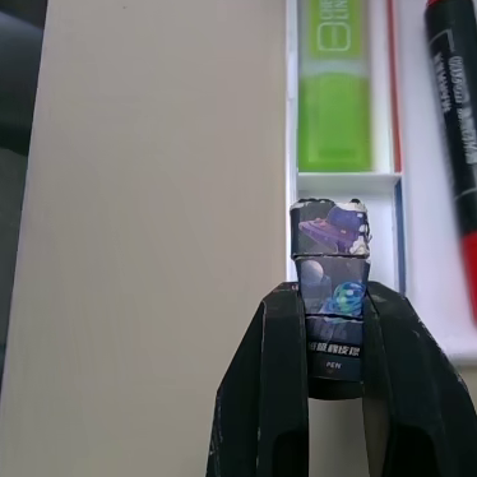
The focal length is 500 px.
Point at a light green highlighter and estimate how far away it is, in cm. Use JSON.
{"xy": [333, 66], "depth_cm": 17.8}
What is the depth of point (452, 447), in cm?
7.6
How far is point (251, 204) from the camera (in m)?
0.180
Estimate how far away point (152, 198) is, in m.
0.181
